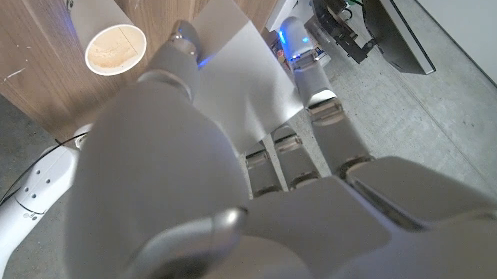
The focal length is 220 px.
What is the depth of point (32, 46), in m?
0.35
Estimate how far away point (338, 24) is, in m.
0.86
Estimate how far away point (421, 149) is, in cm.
124.7
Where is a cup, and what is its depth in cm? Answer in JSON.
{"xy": [112, 40], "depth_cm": 35.0}
